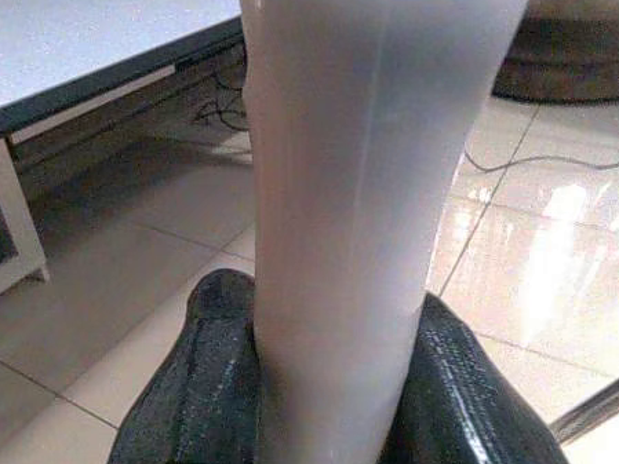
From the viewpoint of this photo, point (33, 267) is 46.9 in away.
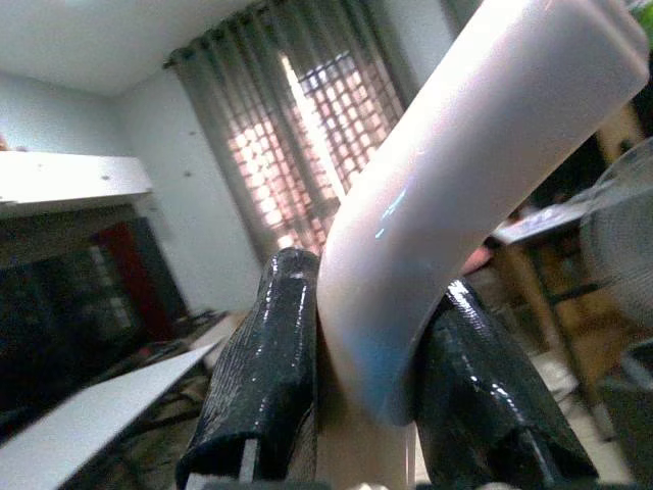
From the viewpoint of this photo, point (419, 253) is 2.5 in away.
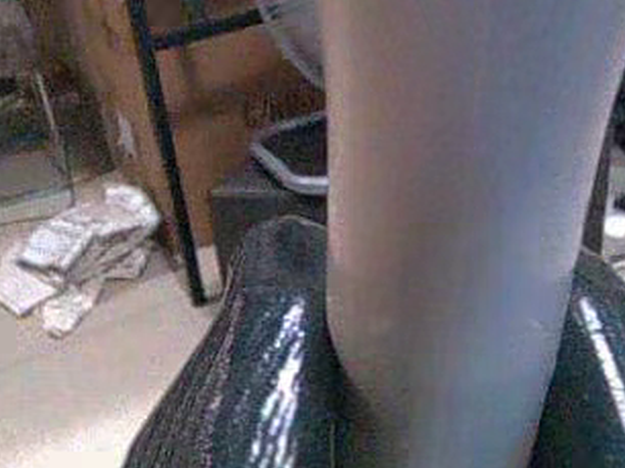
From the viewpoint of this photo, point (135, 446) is 2.6 in away.
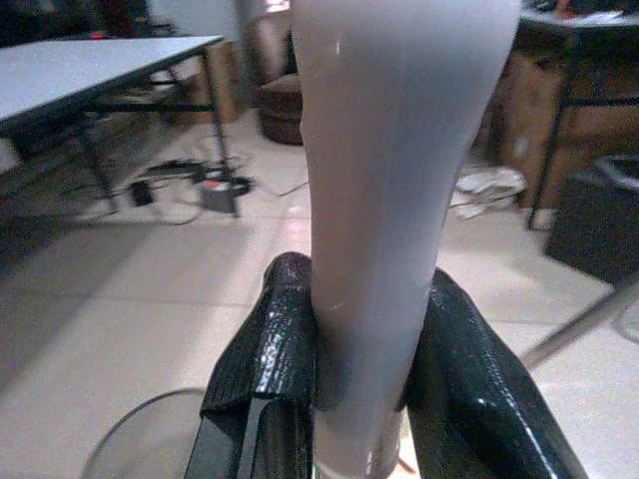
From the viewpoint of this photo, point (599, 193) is 41.1 in away.
